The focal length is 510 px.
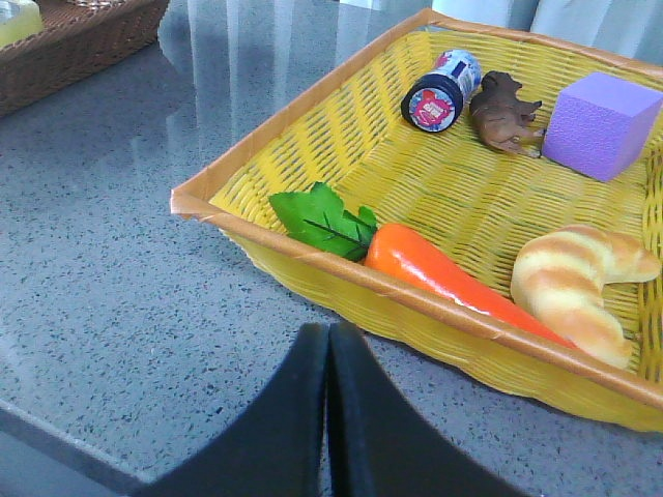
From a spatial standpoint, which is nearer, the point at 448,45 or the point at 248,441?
the point at 248,441

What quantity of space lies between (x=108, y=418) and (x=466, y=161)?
1.080 feet

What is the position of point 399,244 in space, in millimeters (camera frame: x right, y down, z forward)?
(40, 5, 287)

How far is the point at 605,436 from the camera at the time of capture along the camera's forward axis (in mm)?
267

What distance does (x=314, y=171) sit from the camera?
1.187 ft

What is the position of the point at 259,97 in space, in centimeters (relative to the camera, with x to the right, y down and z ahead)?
(-6.9, -14.0, 51.4)

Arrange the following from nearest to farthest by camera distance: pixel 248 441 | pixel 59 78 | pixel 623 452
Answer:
pixel 248 441 → pixel 623 452 → pixel 59 78

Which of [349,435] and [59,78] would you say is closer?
[349,435]

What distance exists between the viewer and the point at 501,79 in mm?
467

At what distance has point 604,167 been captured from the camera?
16.28 inches

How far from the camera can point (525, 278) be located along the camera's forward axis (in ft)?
0.99

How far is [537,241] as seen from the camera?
312mm

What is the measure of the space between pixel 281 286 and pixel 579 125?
0.28 m

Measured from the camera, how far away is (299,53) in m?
0.60

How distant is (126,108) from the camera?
0.48 meters

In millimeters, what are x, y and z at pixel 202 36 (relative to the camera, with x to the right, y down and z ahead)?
(-149, -237, 609)

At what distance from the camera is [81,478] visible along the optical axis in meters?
0.25

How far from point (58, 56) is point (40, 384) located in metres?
0.32

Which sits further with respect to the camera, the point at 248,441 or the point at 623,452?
the point at 623,452

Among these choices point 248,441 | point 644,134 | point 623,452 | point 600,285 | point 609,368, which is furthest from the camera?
point 644,134

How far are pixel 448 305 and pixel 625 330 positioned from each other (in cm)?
15.6

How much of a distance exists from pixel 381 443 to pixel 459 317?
0.16m

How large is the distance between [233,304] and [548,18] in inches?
22.67
